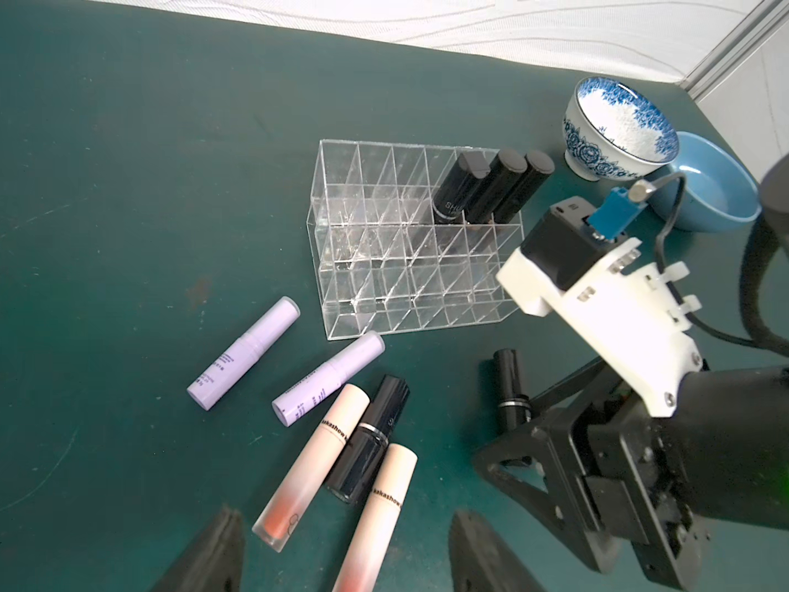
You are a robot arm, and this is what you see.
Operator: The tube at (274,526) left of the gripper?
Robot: yes
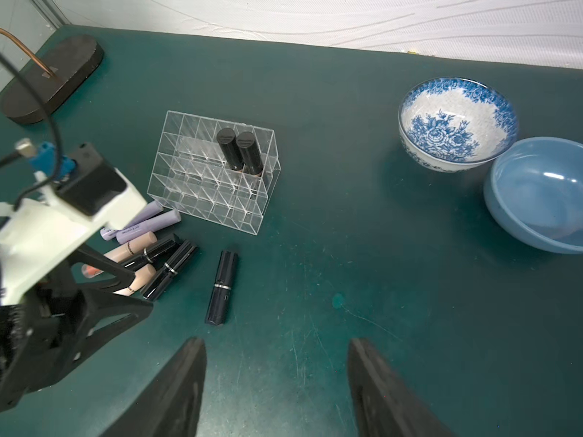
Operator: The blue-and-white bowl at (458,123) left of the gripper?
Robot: no
